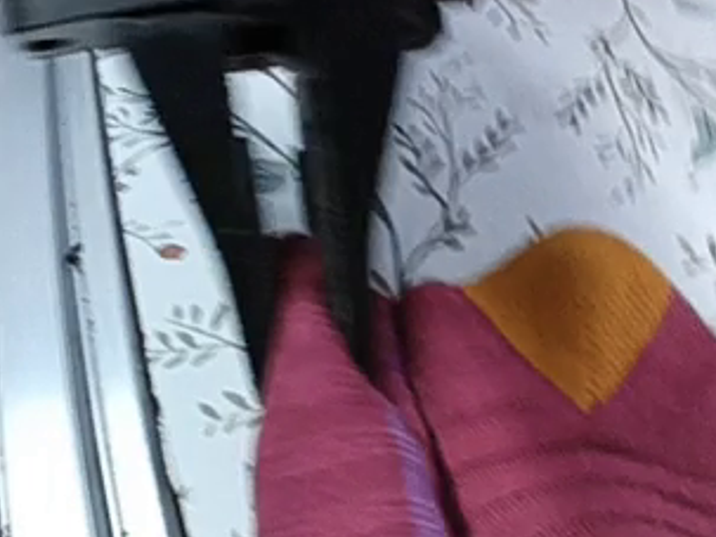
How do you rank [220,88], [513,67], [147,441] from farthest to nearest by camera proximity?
[513,67] > [147,441] > [220,88]

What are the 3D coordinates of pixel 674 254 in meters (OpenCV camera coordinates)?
(0.082, -0.004, 0.199)

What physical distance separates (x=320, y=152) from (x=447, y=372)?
0.057 m

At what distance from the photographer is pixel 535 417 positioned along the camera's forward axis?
0.160 meters

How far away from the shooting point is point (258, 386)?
15.2 cm

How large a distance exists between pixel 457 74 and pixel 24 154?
0.480 ft

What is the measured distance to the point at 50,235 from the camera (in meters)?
0.230

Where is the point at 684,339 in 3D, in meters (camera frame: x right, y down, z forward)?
(0.072, 0.015, 0.167)

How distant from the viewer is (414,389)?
6.64 inches

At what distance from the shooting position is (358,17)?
0.438 ft

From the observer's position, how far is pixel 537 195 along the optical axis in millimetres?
216

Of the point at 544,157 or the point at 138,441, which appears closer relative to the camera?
the point at 138,441

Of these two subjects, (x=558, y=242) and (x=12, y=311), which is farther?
(x=12, y=311)

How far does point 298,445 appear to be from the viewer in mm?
138

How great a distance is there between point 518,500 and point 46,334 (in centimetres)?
13.2

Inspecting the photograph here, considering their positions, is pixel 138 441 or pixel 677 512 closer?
pixel 677 512

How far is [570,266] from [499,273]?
0.061ft

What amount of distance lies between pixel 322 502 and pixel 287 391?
0.023 metres

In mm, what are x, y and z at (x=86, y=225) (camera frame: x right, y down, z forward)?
(-81, -13, 230)

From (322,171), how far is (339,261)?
1.7 centimetres

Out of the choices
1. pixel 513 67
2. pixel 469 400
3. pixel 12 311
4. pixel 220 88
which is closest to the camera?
pixel 220 88

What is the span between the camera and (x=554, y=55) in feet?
0.830

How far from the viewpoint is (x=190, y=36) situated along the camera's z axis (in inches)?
5.09
